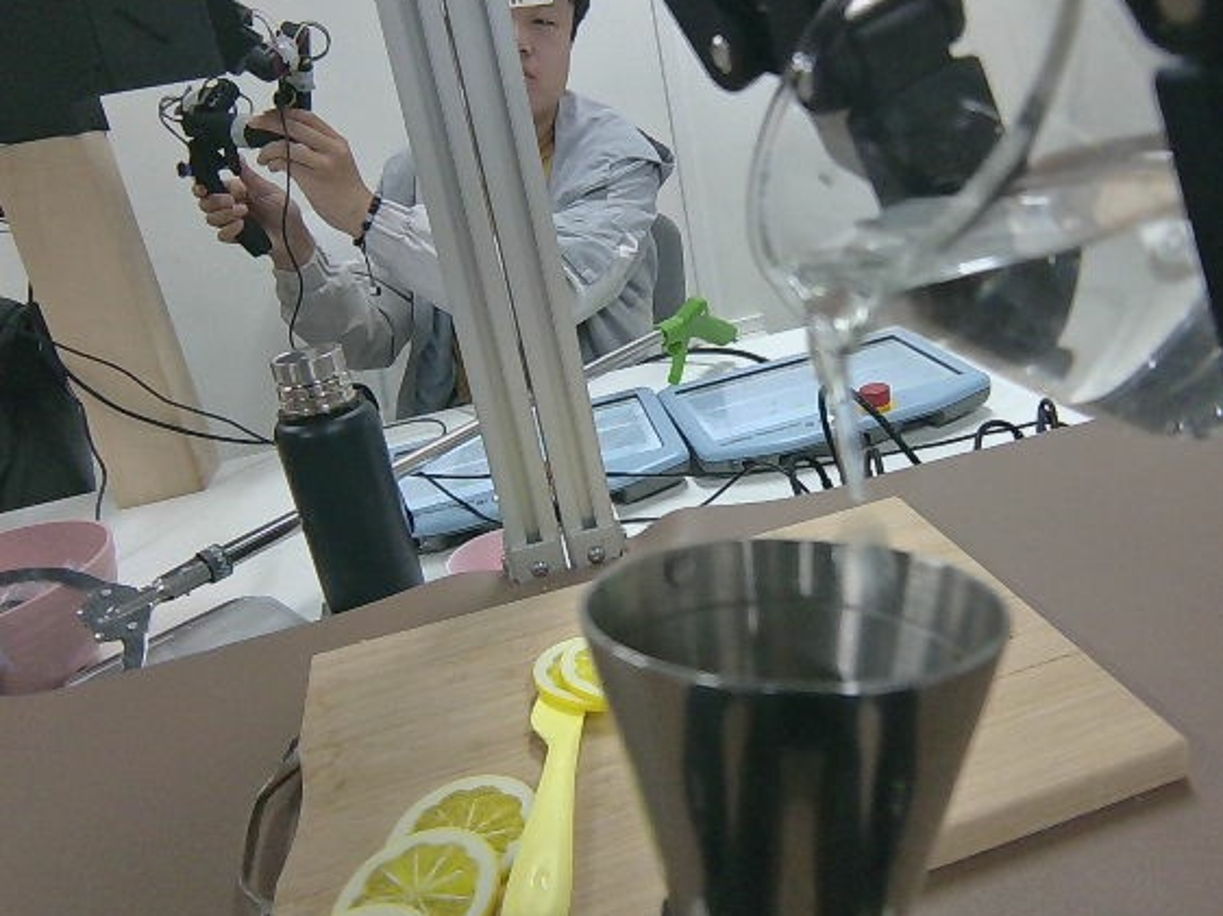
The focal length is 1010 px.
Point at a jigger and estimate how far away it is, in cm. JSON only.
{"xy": [799, 784], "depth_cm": 10.6}
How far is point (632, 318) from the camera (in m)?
1.36
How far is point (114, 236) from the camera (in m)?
1.04
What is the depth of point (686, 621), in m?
0.15
